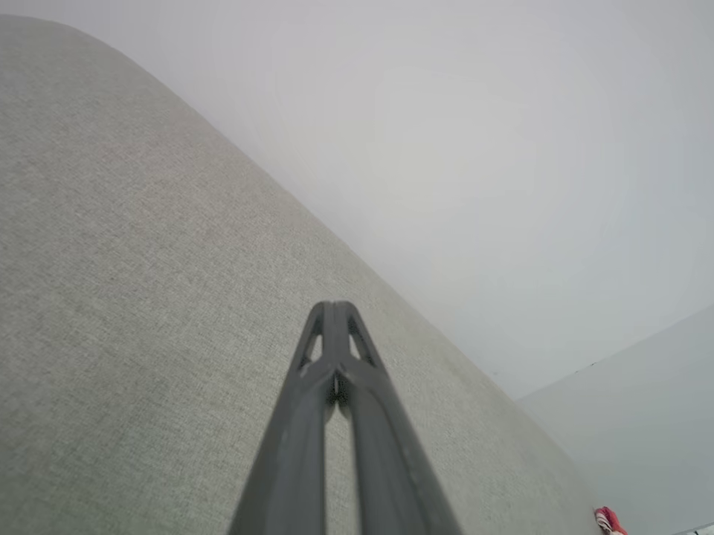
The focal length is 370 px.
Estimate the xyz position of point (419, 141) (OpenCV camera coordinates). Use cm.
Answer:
(9.3, -19.1, 55.0)

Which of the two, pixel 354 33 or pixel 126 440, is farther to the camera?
pixel 354 33

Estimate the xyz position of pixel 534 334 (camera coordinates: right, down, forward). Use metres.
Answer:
(0.371, 0.139, 0.786)

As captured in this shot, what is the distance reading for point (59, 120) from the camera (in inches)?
9.21

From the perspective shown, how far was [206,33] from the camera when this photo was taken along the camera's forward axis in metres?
0.463

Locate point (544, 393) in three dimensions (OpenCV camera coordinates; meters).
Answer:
(0.449, 0.302, 0.899)

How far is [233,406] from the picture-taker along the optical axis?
196mm

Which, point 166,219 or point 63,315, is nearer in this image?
point 63,315

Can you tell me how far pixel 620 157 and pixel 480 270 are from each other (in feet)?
0.912

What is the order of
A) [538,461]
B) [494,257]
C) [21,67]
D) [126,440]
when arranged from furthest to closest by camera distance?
[494,257], [538,461], [21,67], [126,440]

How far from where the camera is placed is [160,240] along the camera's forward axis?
227 millimetres

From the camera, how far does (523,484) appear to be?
0.370 metres

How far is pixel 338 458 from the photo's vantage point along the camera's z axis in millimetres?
223

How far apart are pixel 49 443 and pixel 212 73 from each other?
503 millimetres

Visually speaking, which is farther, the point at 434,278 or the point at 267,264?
the point at 434,278

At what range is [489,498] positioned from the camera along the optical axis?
31.1 cm

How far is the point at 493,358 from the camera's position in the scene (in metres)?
0.823

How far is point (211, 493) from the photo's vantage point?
0.166 meters

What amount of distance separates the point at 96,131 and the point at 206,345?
19.0cm

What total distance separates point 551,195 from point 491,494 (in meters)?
0.470

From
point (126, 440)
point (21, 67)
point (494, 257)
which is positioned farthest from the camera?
point (494, 257)

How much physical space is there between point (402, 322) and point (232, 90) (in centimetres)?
40.2

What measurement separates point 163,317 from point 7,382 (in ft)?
0.238
